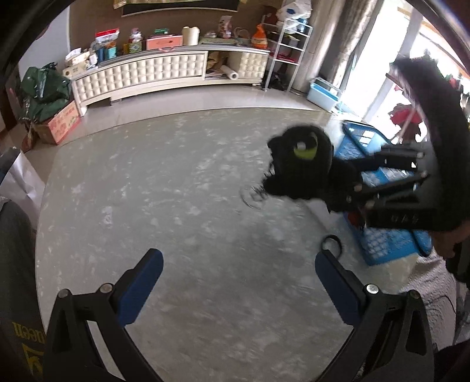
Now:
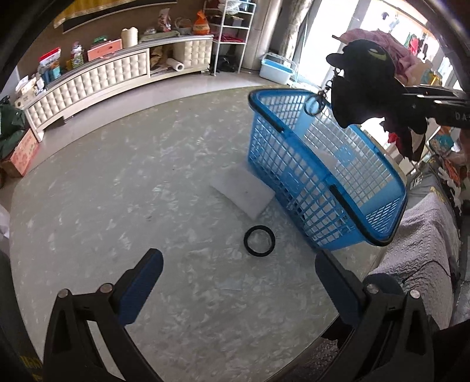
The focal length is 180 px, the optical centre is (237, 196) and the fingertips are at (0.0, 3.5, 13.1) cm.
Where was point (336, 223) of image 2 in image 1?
[386, 238]
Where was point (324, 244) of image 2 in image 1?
[376, 258]
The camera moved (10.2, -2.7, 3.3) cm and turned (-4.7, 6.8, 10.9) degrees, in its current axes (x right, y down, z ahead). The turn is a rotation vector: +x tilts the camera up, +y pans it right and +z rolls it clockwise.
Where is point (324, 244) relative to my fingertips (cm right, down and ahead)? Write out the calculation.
In image 1: (376, 258)
Lens distortion: too large to triangulate
Estimated depth ~ 23.5 cm
Right of the camera ~ 12.8 cm
Down from the camera ~ 7.0 cm
From the fingertips = (right, down, depth) - fingertips = (12.8, 7.0, 23.5) - (0.0, 3.5, 13.1) = (12.8, 3.5, 10.4) cm
Between the fingers? no
